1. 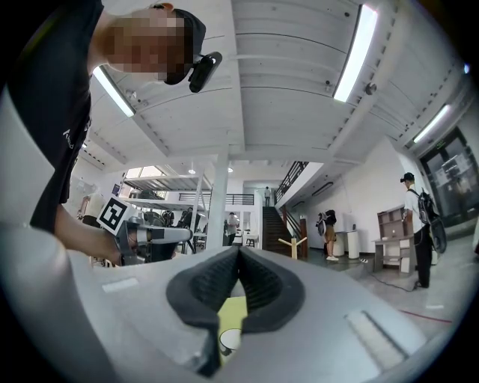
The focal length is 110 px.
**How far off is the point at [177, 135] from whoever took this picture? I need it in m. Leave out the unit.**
2.31

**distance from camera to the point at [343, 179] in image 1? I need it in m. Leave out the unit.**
3.15

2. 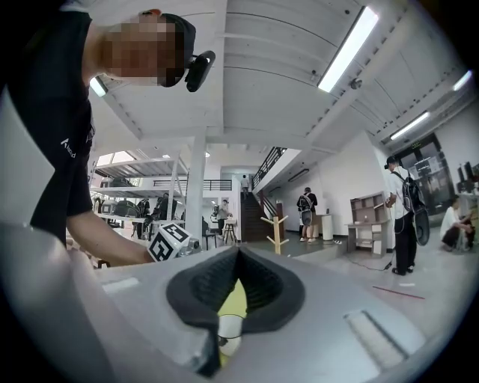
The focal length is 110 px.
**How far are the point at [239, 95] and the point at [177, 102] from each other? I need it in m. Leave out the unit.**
1.14

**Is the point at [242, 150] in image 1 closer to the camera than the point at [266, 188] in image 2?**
Yes.

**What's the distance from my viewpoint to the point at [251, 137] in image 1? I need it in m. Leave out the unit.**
2.38

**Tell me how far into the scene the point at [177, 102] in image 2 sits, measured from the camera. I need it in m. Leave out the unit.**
1.61

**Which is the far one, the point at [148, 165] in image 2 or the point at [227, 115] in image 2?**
point at [227, 115] in image 2

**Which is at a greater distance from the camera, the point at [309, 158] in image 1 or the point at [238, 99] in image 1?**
point at [309, 158] in image 1

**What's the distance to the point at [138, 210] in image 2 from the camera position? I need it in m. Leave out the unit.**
1.64

